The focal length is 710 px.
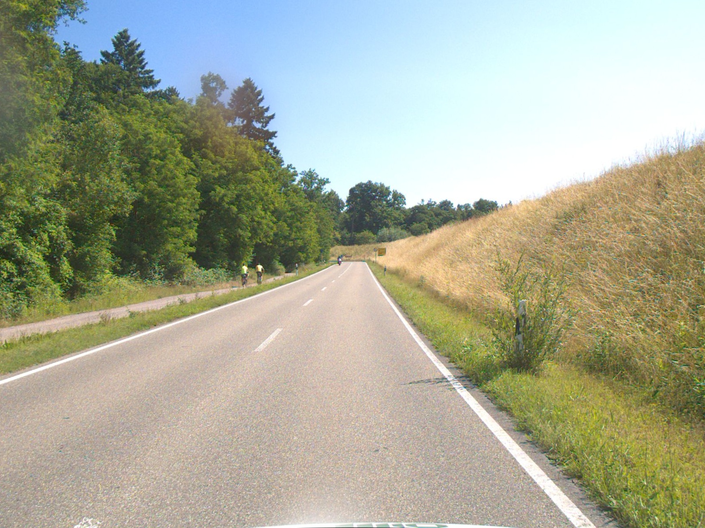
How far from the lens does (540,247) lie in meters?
21.6

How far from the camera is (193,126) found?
51.6 metres

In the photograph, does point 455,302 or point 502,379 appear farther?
point 455,302

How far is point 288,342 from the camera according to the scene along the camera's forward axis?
1351cm

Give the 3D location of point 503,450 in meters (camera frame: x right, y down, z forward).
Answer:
(1.26, 1.48, 5.93)

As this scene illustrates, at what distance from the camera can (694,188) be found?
15.5 metres

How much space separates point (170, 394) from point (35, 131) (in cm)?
1444

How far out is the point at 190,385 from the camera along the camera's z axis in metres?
8.78

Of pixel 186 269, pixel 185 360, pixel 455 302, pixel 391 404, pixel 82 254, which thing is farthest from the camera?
pixel 186 269

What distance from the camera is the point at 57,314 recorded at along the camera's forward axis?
24.3 m

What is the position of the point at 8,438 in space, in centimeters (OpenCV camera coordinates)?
(-297, 144, 616)

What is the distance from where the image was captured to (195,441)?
6056mm

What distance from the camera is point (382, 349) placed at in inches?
490

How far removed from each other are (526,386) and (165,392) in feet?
13.4

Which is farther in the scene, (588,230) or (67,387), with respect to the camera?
(588,230)

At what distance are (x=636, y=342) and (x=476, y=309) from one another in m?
9.85

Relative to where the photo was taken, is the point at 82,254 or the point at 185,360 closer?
the point at 185,360

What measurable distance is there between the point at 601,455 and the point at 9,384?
22.8 feet

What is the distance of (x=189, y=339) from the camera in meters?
13.9

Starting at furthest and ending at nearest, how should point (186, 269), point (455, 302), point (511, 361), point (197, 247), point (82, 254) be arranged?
point (197, 247), point (186, 269), point (82, 254), point (455, 302), point (511, 361)

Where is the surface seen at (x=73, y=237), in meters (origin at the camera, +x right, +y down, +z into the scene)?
(-11.52, -1.06, 29.40)

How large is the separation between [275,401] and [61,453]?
8.35ft

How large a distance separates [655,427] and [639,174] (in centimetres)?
1630
